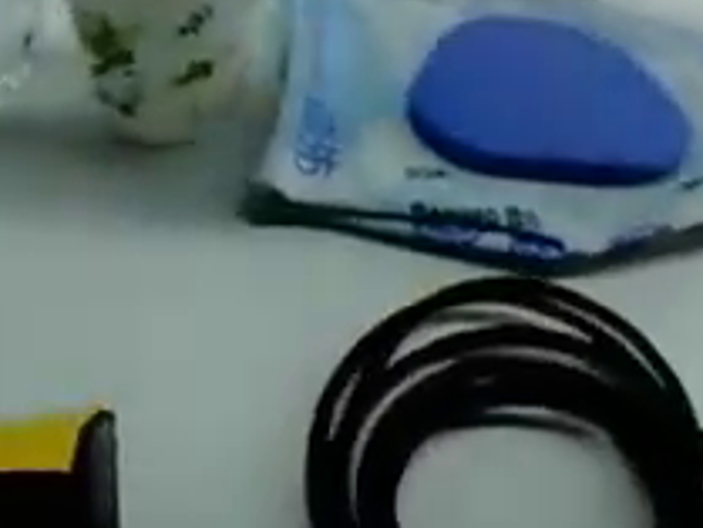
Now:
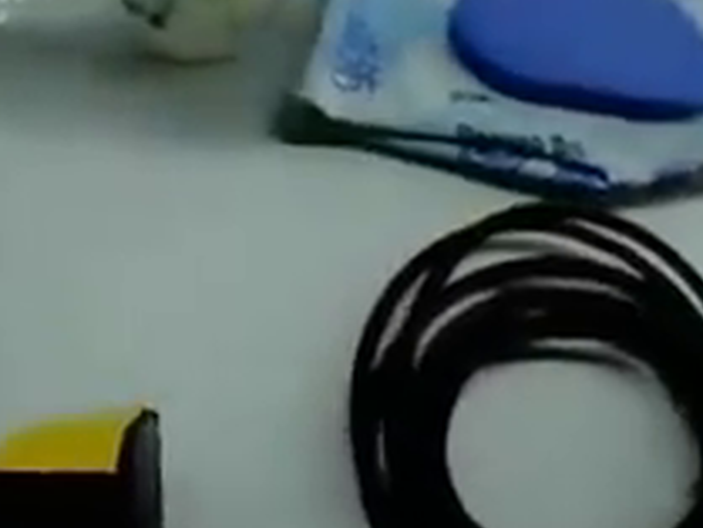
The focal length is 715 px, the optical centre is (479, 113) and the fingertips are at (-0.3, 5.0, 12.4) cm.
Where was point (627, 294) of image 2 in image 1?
[581, 361]
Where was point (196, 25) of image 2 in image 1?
[163, 113]
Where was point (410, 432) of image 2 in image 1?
[364, 495]
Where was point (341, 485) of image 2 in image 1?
out of view
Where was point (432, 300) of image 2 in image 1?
[387, 371]
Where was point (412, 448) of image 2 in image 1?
[365, 511]
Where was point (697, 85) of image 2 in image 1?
[659, 147]
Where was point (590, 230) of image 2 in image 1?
[543, 300]
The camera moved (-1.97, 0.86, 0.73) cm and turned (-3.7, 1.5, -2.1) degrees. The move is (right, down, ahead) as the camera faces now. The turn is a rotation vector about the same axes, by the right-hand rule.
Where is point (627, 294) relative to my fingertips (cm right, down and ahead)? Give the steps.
Same point in image 1: (581, 361)
Lens distortion: small
With the camera's turn undone = (581, 361) rotated by (3.7, -1.5, 2.1) degrees = (552, 313)
Parallax in x = 552 − 627 = -75 px
Pixels from centre = 552 − 479 = 73 px
Depth = (focal length × move right − pixels from centre × move ahead) ÷ parallax = (715 × (-1.97) − 73 × 0.73) ÷ (-75) = (-1408.55 − 53.29) ÷ (-75) = -1461.84 ÷ (-75) = 19.5 cm
Right of the camera ≈ 4.2 cm
Down from the camera ≈ 5.1 cm
Offset = (right, down, depth) − fingertips = (4.2, 5.1, 19.5) − (-0.3, 5.0, 12.4) = (4.5, 0.1, 7.1) cm
Is that point where the fingertips would close? no
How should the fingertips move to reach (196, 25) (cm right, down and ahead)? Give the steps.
Same point in image 1: (163, 113)
Lens distortion: too large to triangulate
Depth by eye ≈ 18.5 cm
Right of the camera ≈ -7.8 cm
Down from the camera ≈ -2.4 cm
Offset = (right, down, depth) − fingertips = (-7.8, -2.4, 18.5) − (-0.3, 5.0, 12.4) = (-7.5, -7.4, 6.1) cm
Is that point where the fingertips would close? no
